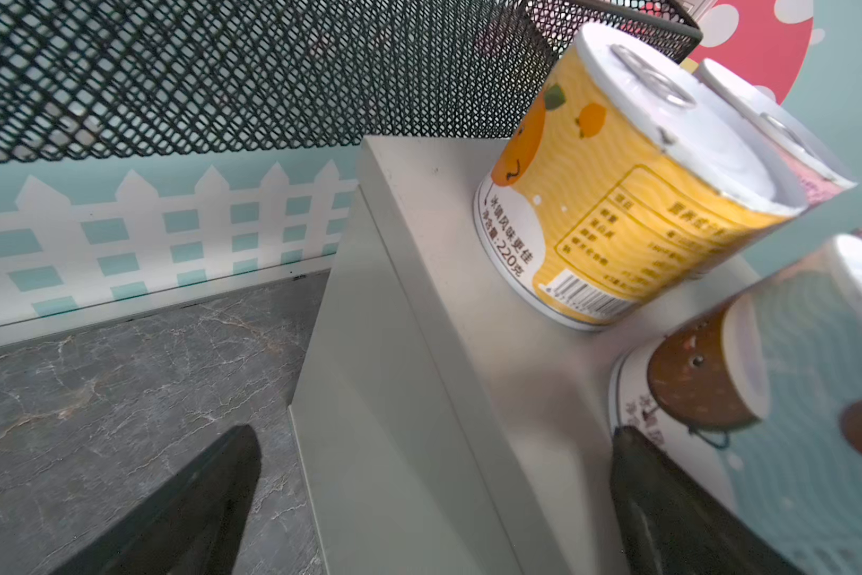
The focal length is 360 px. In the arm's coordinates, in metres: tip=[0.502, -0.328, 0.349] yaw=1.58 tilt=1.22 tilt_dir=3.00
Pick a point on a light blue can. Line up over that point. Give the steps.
Light blue can: pixel (824, 434)
Going straight down, the gripper lands at: (292, 546)
Error right in the image ≈ 0.053 m
Error up in the image ≈ -0.006 m (as if seen from straight overhead; perspective puts the point's pixel above the landing spot)
Image right, in the arm's axes = (cos(yaw), sin(yaw)) = (cos(1.58), sin(1.58)) = (-0.009, 1.000)
Image up, in the arm's axes = (-sin(yaw), cos(yaw)) = (-1.000, -0.009)
Move = error right × image right + error up × image up = 0.053 × (-0.009, 1.000) + (-0.006) × (-1.000, -0.009) = (0.006, 0.053) m
Target = tip + move = (0.502, -0.328) + (0.006, 0.053) = (0.508, -0.275) m
Distance to move = √(0.006² + 0.053²) = 0.053 m
Already lined up (within 0.02 m)? 0.053 ≥ 0.02, so no
